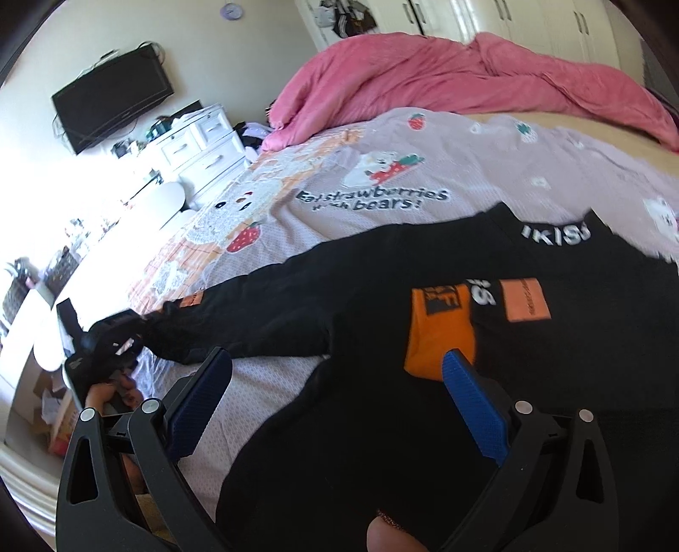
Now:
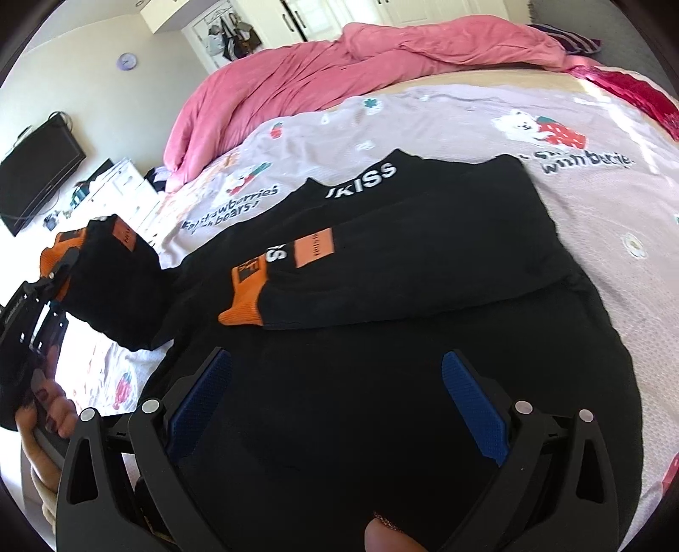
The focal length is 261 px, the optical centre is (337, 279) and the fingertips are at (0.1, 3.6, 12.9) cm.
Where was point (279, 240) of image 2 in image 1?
[475, 271]
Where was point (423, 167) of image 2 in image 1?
[611, 242]
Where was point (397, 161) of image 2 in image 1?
[591, 223]
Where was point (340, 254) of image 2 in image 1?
[557, 323]
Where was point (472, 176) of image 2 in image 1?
[656, 275]
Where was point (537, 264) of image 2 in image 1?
out of view
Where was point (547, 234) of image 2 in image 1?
out of view
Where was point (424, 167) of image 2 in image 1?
[612, 242]
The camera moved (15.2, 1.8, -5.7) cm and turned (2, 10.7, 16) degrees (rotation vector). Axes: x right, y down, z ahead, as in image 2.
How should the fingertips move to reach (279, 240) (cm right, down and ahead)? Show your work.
Match in image 1: (475, 271)
Lens distortion: too large to triangulate
Estimated depth: about 30.1 cm
Right of the camera: about -6.8 cm
Down from the camera: about -4.6 cm
From the fingertips = (right, down, depth) - fingertips = (-6.8, -4.6, 30.1) - (0.1, 3.6, 12.9) = (-6.9, -8.2, 17.2) cm
Would closing now pinch that exact spot? no
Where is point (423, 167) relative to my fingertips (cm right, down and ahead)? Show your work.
Match in image 1: (611, 242)
Lens distortion: too large to triangulate
Estimated depth: about 27.5 cm
Right of the camera: about 10.1 cm
Down from the camera: about -13.1 cm
From the fingertips = (right, down, depth) - fingertips = (10.1, -13.1, 27.5) - (0.1, 3.6, 12.9) = (10.0, -16.7, 14.6) cm
Would closing now pinch that exact spot? no
